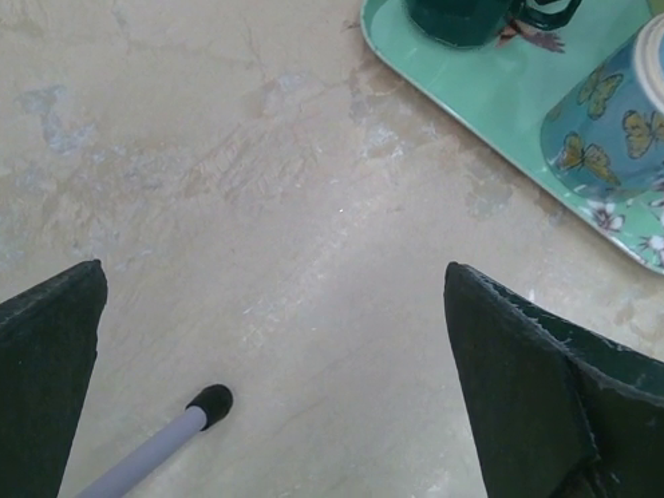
Does the mug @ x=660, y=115 appear somewhere other than left of the photo's centre?
yes

From the camera's view, which side of the gripper, left or right, is opposite the side the mug is on?
left

Suppose the tray @ x=498, y=83 gets flicked horizontally so it leaves the picture as soon as possible. Does it go right or left?
right

Is a small leftward camera yaw a good way to centre the tray @ x=498, y=83?
no

